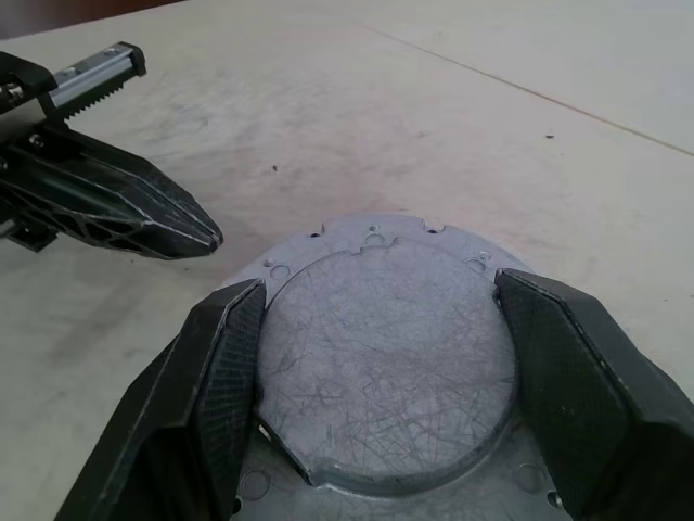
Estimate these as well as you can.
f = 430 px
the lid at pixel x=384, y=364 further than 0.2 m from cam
No.
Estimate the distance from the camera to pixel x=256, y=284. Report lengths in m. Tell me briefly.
Measured from the camera, pixel x=256, y=284 is 0.100 m away.
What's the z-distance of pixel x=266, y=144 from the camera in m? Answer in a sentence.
The distance from the camera to pixel x=266, y=144 comes out to 0.266 m.
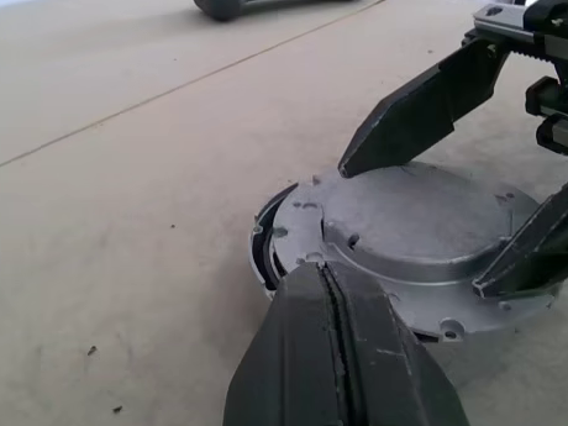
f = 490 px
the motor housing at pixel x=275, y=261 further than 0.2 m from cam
No.
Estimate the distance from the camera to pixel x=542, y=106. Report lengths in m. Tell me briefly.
Measured from the camera, pixel x=542, y=106 is 0.172 m away.
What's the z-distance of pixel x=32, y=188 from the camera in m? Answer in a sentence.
The distance from the camera to pixel x=32, y=188 comes out to 0.243 m.
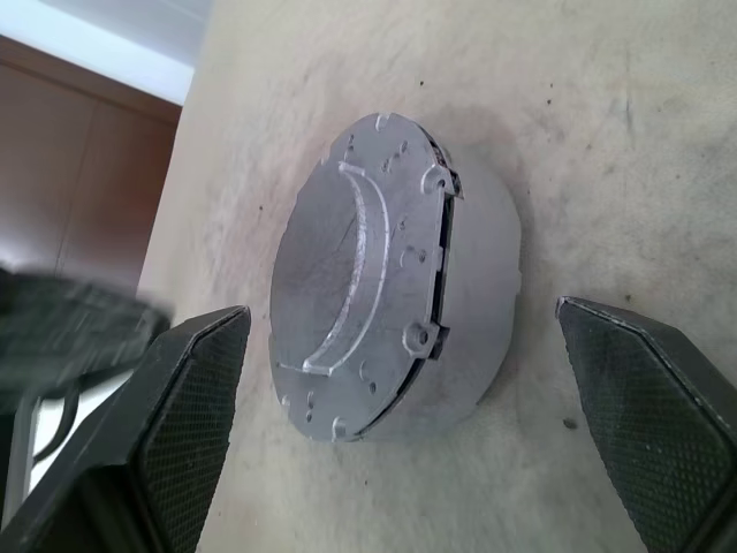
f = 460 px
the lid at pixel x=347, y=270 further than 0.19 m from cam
No.
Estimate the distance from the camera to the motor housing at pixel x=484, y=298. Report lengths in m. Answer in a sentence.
Measured from the camera, the motor housing at pixel x=484, y=298 is 0.097 m away.
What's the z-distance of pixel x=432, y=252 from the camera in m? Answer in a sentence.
The distance from the camera to pixel x=432, y=252 comes out to 0.091 m.
